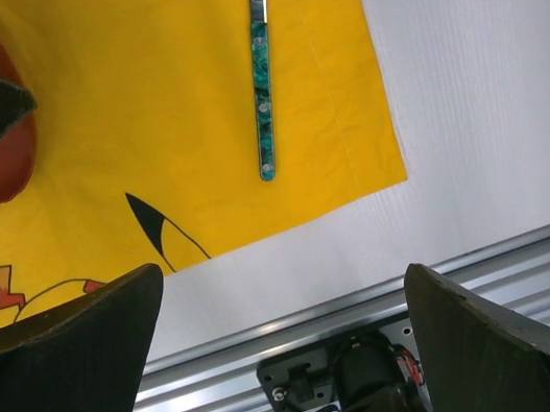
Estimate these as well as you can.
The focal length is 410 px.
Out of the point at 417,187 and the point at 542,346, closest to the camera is the point at 542,346.
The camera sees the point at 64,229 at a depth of 34 cm.
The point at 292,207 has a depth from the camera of 34 cm.
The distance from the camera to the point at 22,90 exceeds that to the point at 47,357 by 17 cm.
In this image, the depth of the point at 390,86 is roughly 31 cm.
